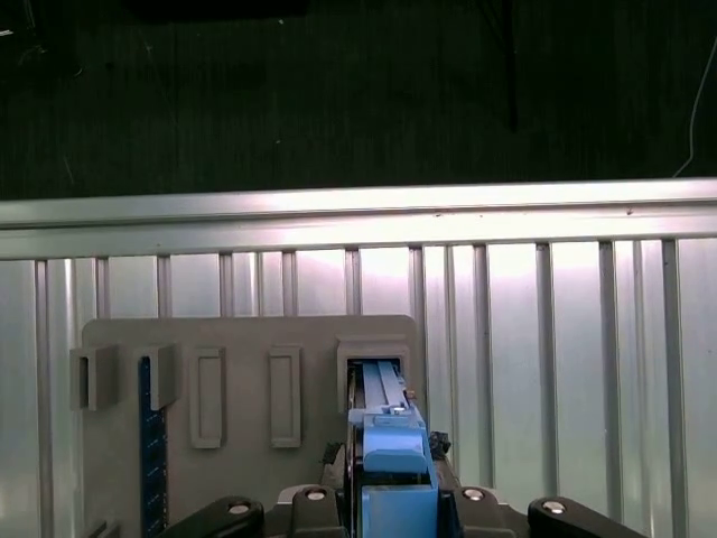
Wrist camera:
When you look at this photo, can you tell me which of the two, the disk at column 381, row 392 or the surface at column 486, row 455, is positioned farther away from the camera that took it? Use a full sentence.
Of the disk at column 381, row 392 and the surface at column 486, row 455, the more distant from the viewpoint is the surface at column 486, row 455.

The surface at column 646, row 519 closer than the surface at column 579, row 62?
yes

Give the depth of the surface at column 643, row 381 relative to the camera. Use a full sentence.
From the viewpoint of this photo, the surface at column 643, row 381 is 27.5 cm away.

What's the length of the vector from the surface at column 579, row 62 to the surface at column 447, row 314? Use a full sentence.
The estimated distance from the surface at column 447, row 314 to the surface at column 579, row 62 is 110.7 cm.

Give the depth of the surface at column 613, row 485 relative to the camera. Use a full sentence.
The camera's distance to the surface at column 613, row 485 comes out to 27.5 cm.

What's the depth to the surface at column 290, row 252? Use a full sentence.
The surface at column 290, row 252 lies at roughly 27.9 cm from the camera.

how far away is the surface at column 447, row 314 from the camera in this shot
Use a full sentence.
The distance from the camera to the surface at column 447, row 314 is 27.7 cm.

